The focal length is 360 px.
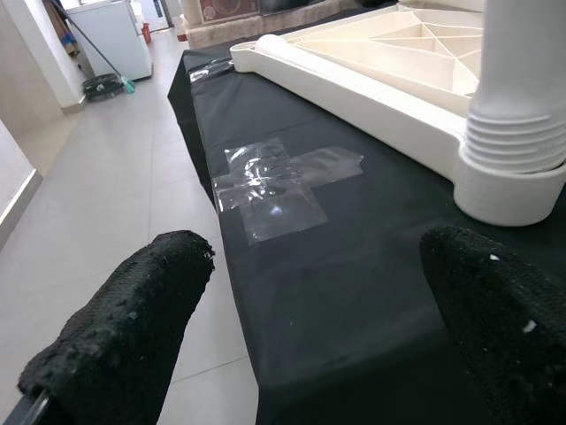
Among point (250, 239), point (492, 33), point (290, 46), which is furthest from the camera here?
point (290, 46)

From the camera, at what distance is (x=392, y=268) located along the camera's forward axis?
0.646 feet

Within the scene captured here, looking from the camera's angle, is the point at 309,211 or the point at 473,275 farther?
the point at 309,211

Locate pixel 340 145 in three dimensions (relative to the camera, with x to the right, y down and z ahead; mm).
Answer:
(46, -59, 324)

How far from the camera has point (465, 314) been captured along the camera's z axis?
3.13 inches

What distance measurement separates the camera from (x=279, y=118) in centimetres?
40.4

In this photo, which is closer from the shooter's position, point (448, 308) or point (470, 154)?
point (448, 308)

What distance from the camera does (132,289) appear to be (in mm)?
68

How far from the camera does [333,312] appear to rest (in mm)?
179

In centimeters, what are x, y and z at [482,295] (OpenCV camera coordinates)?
(3.9, 1.7, 7.3)

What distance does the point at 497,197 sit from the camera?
0.666 feet

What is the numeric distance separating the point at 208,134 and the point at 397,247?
0.265m

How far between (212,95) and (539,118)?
42.9cm

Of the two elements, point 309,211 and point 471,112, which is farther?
point 309,211

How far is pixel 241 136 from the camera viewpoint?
1.240ft

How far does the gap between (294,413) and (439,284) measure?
0.334 feet

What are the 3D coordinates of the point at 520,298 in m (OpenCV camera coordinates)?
(0.041, 0.016, 0.065)

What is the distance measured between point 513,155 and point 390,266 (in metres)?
0.087

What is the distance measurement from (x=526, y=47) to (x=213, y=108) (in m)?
0.372

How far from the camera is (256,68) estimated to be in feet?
1.874

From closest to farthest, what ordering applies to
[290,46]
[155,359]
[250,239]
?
[155,359]
[250,239]
[290,46]

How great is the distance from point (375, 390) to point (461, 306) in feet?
0.327

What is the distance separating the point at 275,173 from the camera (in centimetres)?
30.3
